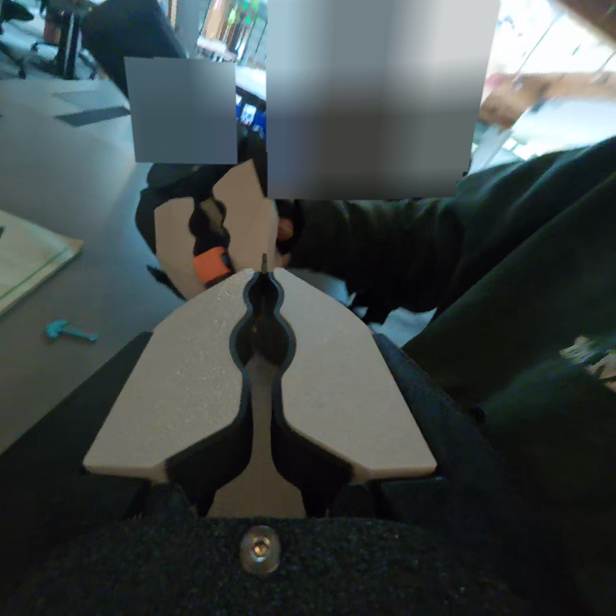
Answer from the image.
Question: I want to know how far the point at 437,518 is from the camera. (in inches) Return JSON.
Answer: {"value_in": 2.4}

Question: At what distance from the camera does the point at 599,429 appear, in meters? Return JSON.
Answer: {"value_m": 0.237}

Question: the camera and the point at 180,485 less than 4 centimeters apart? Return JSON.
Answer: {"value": false}

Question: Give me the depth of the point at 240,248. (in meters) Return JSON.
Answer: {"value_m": 0.167}

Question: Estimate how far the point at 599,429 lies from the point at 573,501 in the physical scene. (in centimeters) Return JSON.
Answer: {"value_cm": 4.4}

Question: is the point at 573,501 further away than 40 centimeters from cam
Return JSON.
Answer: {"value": false}

